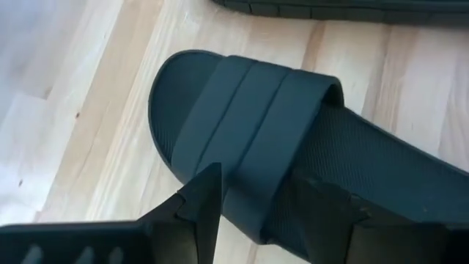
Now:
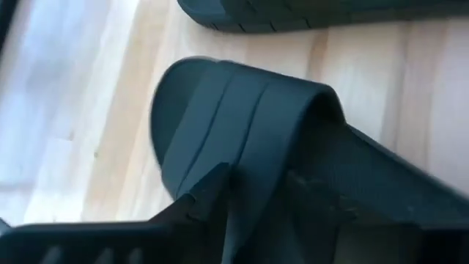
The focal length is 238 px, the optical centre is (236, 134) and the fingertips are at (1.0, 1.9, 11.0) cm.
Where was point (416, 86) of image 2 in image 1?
[391, 79]
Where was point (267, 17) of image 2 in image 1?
[278, 1]
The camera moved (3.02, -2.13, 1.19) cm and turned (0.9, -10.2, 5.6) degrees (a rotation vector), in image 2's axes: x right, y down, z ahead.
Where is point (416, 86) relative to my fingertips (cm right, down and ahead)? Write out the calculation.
In image 1: (391, 79)
Lens distortion: small
Corrected for the turn = (391, 79) rotated by (-0.9, 10.2, -5.6) degrees = (452, 56)
Disparity in x = 452 - 416 = 36 px
Pixels from centre = 452 - 236 = 216 px
Depth = (focal length * move right - pixels from centre * move ahead) / disparity = (238 * 3.02 - 216 * 1.19) / 36 = (718.76 - 257.04) / 36 = 461.72 / 36 = 12.8 cm
Right of the camera = (x - centre x) * depth / focal length = (416 - 236) * 12.8 / 238 = 9.7 cm
Down from the camera = (y - centre y) * depth / focal length = (86 - 134) * 12.8 / 238 = -2.6 cm
From the fingertips = (right, down, depth) - fingertips = (9.7, -2.6, 12.8) - (1.0, 1.9, 11.0) = (8.7, -4.5, 1.8) cm
Between the fingers? no
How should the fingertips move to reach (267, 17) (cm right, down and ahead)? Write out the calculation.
In image 1: (278, 1)
Lens distortion: small
Corrected for the turn = (278, 1) rotated by (-0.9, 10.2, -5.6) degrees = (309, -5)
Disparity in x = 309 - 267 = 42 px
Pixels from centre = 309 - 236 = 73 px
Depth = (focal length * move right - pixels from centre * move ahead) / disparity = (238 * 3.02 - 73 * 1.19) / 42 = (718.76 - 86.87) / 42 = 631.89 / 42 = 15.0 cm
Right of the camera = (x - centre x) * depth / focal length = (267 - 236) * 15.0 / 238 = 2.0 cm
Down from the camera = (y - centre y) * depth / focal length = (17 - 134) * 15.0 / 238 = -7.4 cm
From the fingertips = (right, down, depth) - fingertips = (2.0, -7.4, 15.0) - (1.0, 1.9, 11.0) = (1.0, -9.3, 4.0) cm
Between the fingers? no
